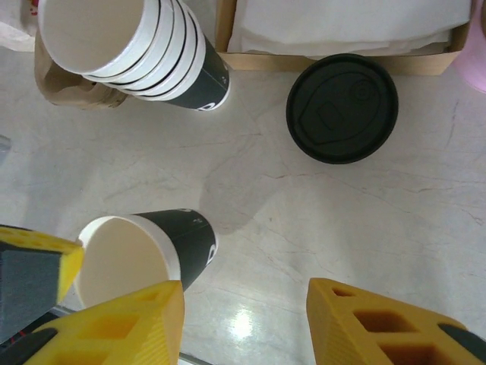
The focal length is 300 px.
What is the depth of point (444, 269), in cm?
27.9
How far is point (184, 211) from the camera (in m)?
0.299
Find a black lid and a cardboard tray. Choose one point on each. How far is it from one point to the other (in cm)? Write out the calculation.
Black lid: pixel (341, 106), depth ≈ 23.4 cm
Cardboard tray: pixel (251, 60), depth ≈ 30.3 cm
Gap across the image ≈ 9.4 cm
Depth gap = 30.3 - 23.4 = 6.9 cm
Total distance = √(gap across the image² + depth gap²) = √(9.4² + 6.9²) = 11.7 cm
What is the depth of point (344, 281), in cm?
30.9
